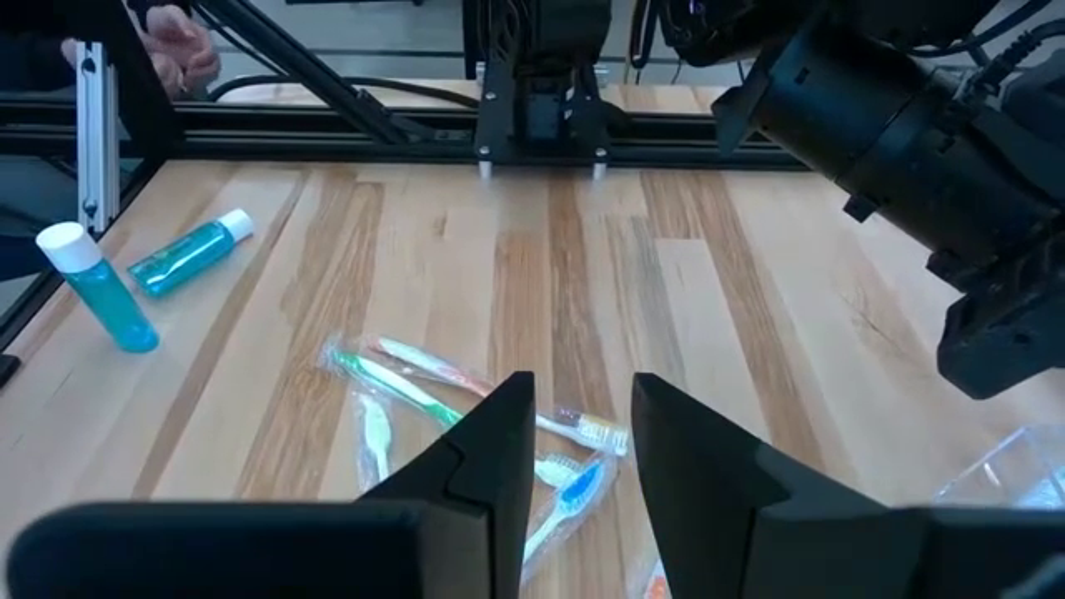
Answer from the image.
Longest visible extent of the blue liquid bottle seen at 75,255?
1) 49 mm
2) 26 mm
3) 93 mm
3

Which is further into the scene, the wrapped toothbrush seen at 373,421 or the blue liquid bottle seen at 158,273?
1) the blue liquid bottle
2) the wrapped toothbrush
1

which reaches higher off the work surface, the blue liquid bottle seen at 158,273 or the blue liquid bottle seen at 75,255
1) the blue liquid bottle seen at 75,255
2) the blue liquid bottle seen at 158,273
1

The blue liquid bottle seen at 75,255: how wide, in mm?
25 mm

